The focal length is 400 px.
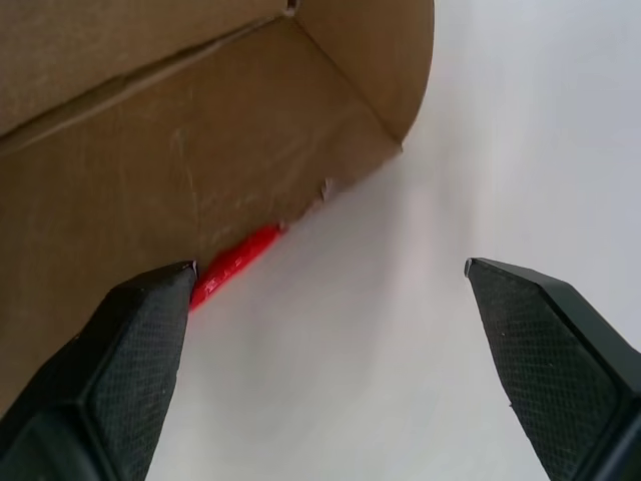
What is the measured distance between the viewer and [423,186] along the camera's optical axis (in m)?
0.130

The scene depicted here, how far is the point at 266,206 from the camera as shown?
0.118 meters

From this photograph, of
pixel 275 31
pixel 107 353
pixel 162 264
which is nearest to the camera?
pixel 107 353

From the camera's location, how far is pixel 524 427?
0.076 m

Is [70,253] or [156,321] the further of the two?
[70,253]

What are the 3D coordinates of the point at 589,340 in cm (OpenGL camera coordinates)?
(4.3, -1.6, -6.1)

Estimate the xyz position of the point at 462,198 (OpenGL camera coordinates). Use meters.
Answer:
(0.050, 0.014, -0.132)

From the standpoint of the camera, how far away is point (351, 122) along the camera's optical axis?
13.0 cm

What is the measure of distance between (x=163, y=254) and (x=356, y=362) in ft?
0.199

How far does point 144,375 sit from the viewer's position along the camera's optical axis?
0.223ft

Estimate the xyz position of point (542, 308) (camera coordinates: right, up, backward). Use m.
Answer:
(0.041, -0.012, -0.070)

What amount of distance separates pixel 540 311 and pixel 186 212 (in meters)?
0.088

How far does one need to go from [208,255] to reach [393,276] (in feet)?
0.184

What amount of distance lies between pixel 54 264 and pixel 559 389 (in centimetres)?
12.1

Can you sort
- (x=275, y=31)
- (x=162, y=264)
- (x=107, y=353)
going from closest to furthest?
(x=107, y=353)
(x=162, y=264)
(x=275, y=31)

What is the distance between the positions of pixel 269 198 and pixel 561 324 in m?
0.081

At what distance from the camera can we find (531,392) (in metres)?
0.074

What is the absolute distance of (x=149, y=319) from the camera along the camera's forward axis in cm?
7.0

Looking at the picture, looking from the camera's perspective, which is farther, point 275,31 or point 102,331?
point 275,31

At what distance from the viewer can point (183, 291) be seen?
9.2 cm

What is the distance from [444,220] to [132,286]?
0.313ft

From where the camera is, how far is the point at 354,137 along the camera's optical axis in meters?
0.128

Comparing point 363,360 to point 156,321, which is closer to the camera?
point 156,321
